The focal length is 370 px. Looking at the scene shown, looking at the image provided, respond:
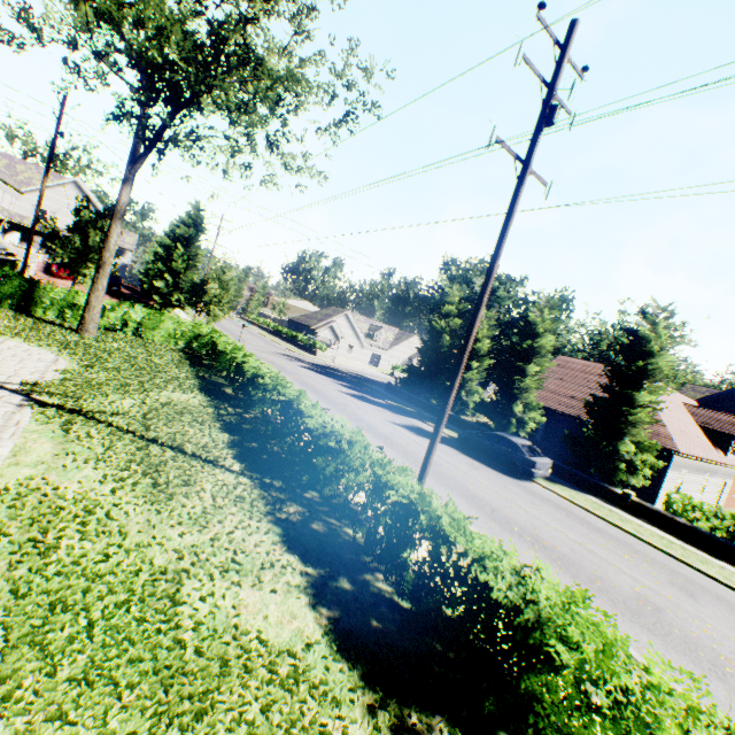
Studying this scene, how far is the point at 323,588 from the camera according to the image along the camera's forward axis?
20.1 ft

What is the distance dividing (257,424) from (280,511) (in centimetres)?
589

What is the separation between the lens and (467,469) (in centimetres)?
1645

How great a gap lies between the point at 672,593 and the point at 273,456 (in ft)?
39.0

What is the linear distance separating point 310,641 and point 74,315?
22.9m

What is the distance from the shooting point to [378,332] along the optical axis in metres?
63.2

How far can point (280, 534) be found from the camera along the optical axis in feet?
23.8

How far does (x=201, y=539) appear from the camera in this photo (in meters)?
6.40

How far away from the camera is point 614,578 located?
33.0ft

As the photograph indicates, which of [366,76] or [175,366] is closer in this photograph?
[175,366]

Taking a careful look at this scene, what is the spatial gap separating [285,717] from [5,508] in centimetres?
529

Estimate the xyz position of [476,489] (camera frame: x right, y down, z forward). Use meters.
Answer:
(4.10, 4.63, 13.90)

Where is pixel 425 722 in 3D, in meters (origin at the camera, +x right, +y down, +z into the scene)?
(0.70, 4.26, 4.41)

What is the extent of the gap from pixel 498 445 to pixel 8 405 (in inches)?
731

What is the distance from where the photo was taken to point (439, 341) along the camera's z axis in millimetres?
31891

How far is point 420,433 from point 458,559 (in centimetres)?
1545

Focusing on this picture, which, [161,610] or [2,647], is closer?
[2,647]

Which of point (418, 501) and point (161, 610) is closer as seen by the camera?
point (161, 610)

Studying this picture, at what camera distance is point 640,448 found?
60.6ft

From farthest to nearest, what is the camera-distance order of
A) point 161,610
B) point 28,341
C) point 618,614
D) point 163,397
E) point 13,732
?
point 28,341
point 163,397
point 618,614
point 161,610
point 13,732

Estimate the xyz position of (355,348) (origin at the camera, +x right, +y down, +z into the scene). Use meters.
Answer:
(-2.03, -3.19, 61.81)

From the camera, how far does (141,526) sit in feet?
20.5

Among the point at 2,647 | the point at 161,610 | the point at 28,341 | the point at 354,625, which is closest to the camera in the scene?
the point at 2,647
